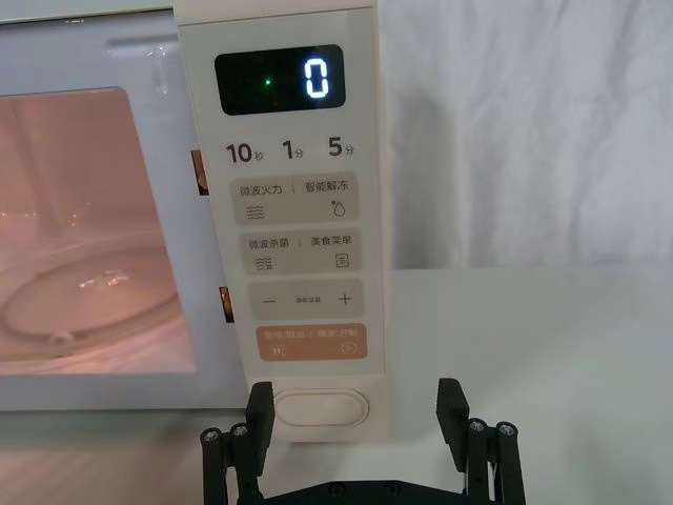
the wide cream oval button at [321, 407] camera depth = 24.0 cm
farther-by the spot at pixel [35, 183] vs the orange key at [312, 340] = 26.8 cm
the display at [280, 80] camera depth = 16.9 cm
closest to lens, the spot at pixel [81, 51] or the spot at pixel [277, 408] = The spot at pixel [81, 51]
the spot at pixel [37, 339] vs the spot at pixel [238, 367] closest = The spot at pixel [238, 367]
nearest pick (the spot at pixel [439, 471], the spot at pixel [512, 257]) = The spot at pixel [439, 471]
